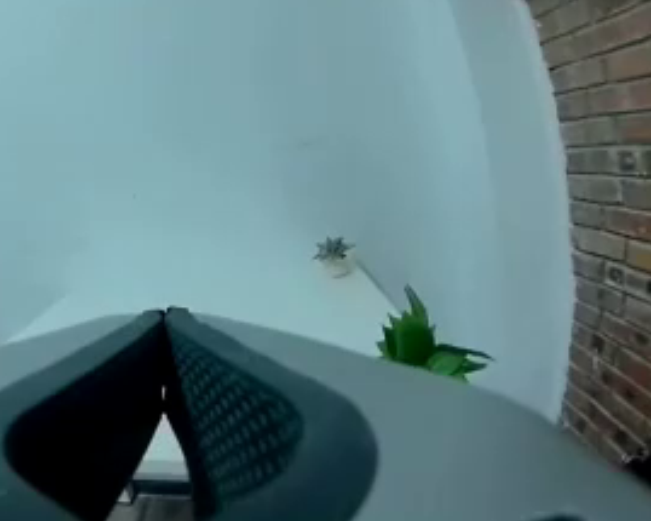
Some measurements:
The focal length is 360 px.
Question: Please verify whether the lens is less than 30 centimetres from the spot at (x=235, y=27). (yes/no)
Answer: no

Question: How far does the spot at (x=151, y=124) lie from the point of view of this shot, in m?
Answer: 0.793 metres, roughly.

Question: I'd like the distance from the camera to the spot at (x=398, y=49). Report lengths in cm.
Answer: Approximately 86.4 centimetres.

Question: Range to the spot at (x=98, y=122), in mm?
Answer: It's 762 millimetres away.

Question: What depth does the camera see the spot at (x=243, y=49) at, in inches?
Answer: Close to 30.9 inches.

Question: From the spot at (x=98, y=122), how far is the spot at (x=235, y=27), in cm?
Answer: Roughly 44.4 centimetres in a straight line.

